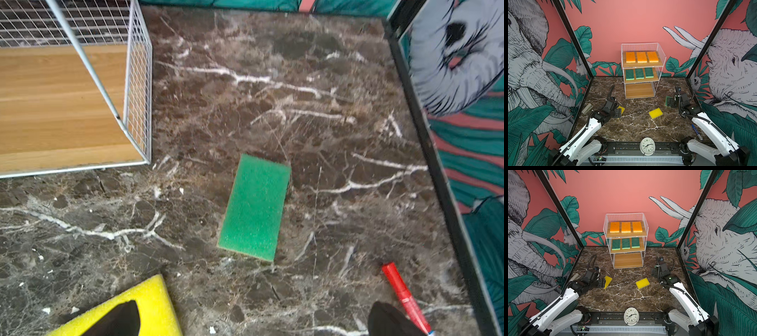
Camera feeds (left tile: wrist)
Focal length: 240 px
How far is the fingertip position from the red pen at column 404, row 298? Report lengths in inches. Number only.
10.6
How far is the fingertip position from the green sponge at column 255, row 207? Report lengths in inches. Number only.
7.9
